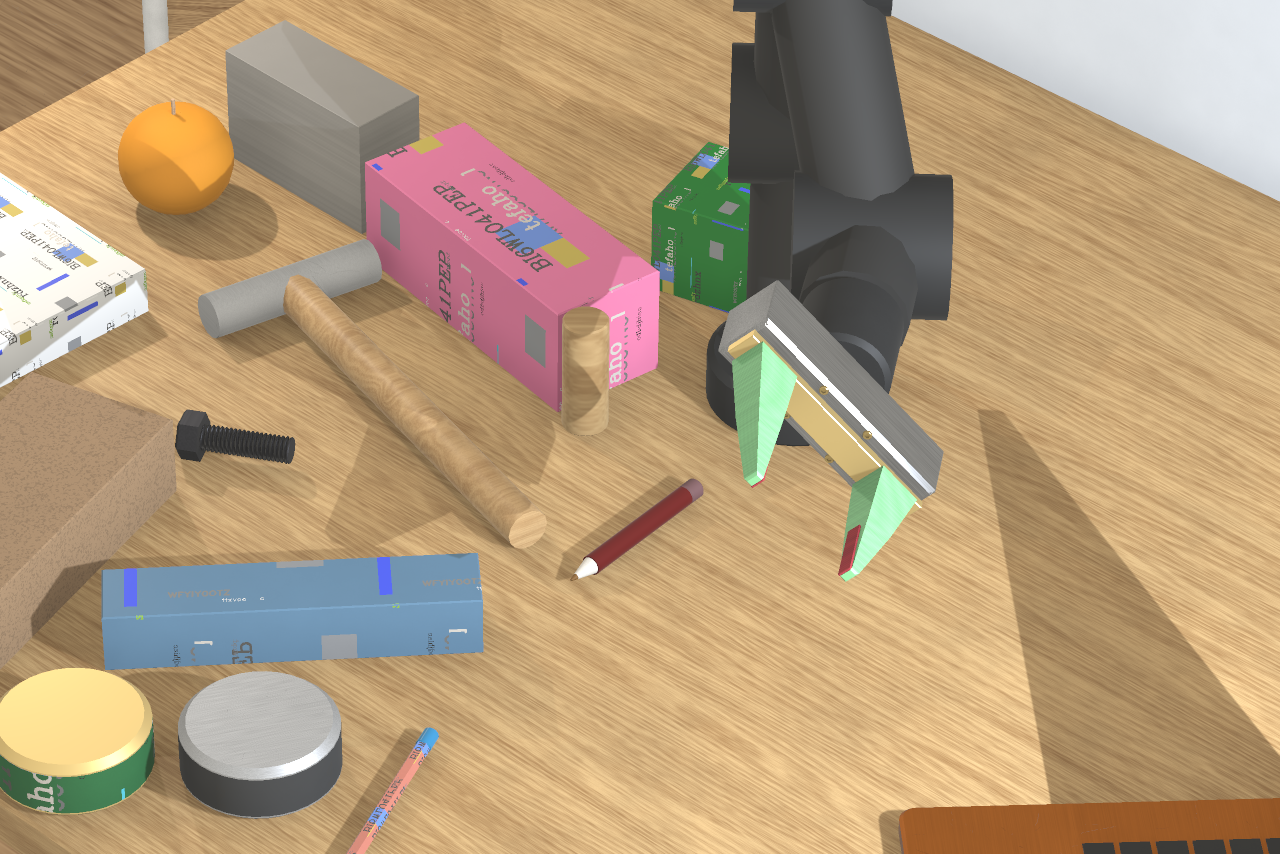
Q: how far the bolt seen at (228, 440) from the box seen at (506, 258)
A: 0.6 ft
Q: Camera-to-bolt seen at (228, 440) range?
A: 8.8 ft
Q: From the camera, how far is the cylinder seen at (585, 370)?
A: 8.8 ft
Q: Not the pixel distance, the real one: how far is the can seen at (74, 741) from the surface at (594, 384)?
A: 1.3 ft
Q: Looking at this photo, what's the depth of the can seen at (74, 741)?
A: 8.0 ft
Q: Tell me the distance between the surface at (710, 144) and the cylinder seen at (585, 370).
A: 0.7 ft
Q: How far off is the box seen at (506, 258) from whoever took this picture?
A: 8.9 ft
